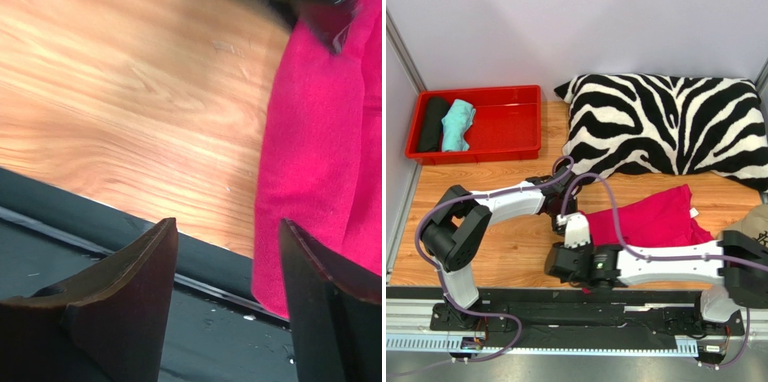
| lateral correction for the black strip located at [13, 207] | left |
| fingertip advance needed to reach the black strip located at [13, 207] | 6.1 centimeters |
